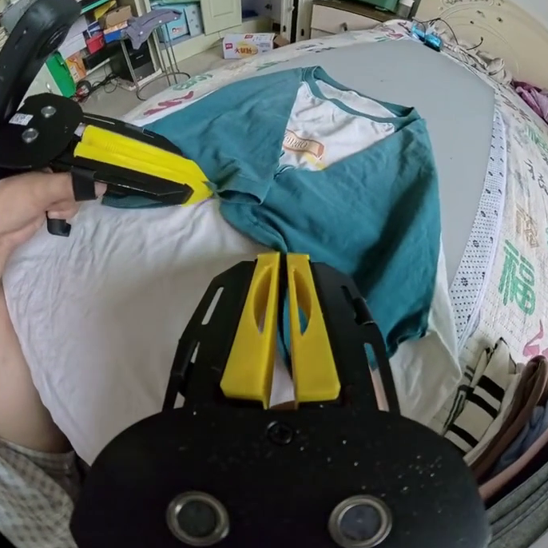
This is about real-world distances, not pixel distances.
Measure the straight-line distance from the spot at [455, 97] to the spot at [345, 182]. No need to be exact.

68 cm.

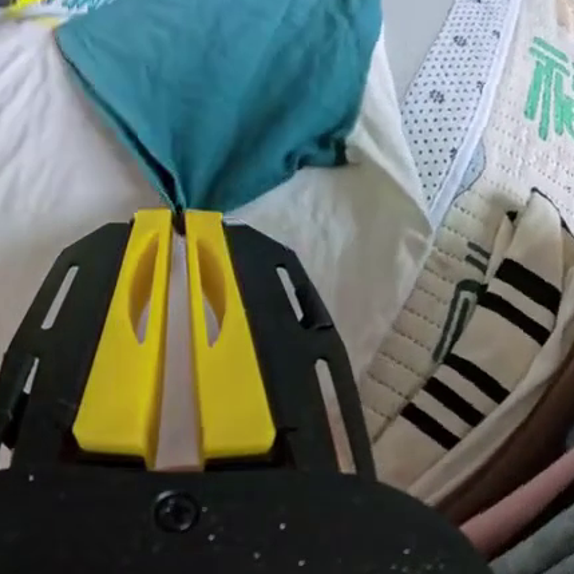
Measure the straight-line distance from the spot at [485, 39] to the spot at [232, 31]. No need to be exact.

24 cm.

